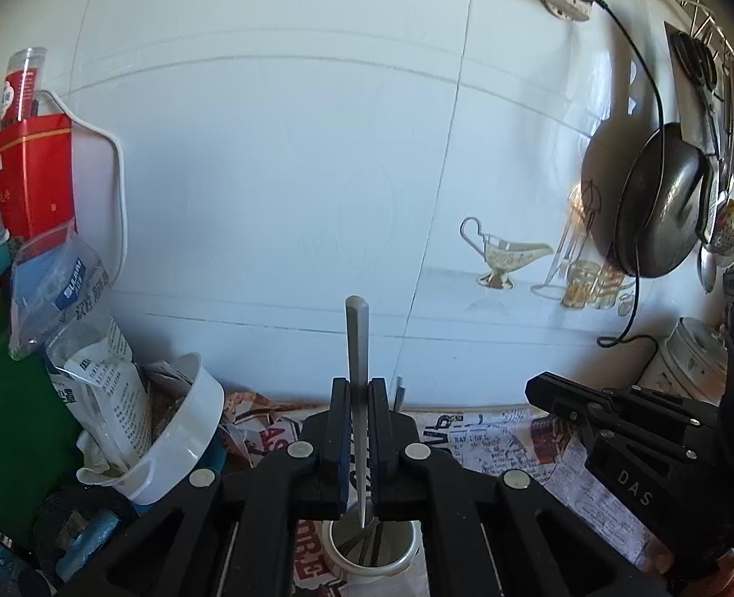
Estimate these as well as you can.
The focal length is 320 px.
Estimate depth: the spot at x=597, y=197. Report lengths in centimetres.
31.2 cm

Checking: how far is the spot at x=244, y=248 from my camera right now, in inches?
12.4 in

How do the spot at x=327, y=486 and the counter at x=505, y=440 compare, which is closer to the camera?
The spot at x=327, y=486

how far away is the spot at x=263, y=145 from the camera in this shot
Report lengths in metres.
0.265 m

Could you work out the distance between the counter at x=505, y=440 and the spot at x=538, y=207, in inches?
14.7 in

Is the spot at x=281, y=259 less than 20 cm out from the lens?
No

